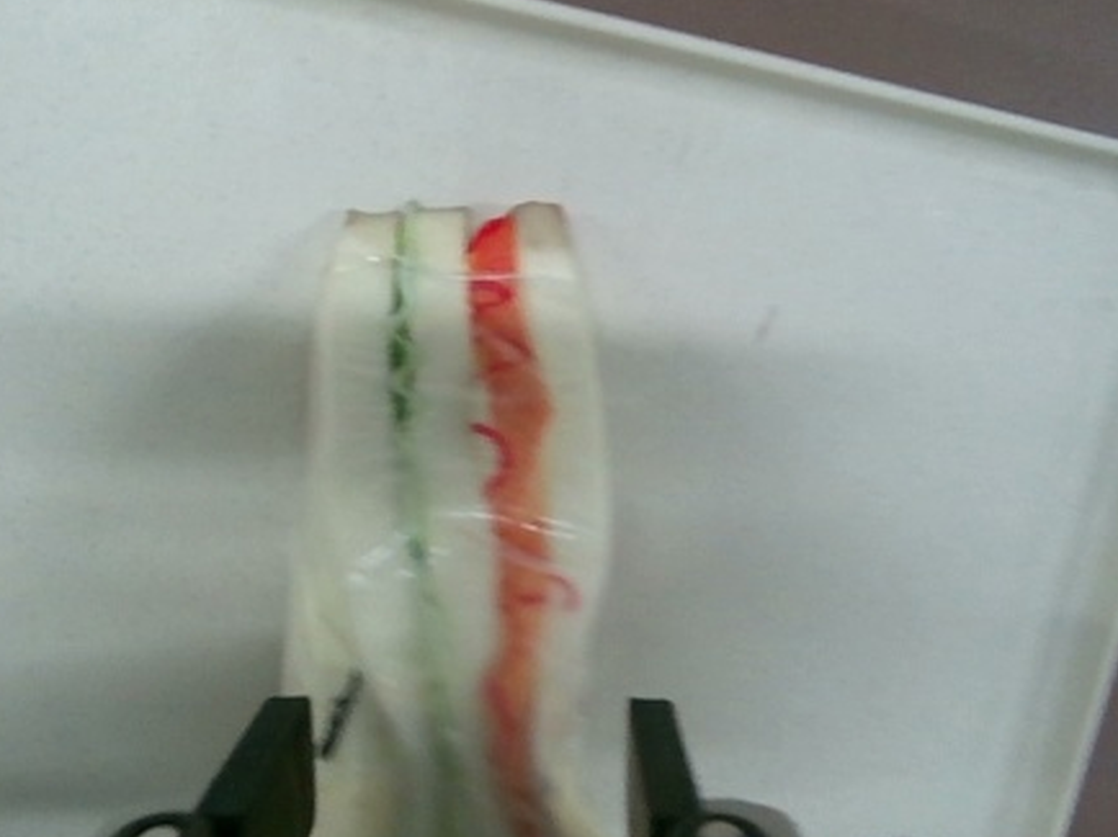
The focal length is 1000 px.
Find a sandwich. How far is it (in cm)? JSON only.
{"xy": [467, 462], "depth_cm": 17.7}
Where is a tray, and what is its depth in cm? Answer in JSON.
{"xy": [29, 307], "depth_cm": 19.4}
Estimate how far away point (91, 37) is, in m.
0.186
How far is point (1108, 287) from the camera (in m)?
0.256
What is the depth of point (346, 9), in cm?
19.7
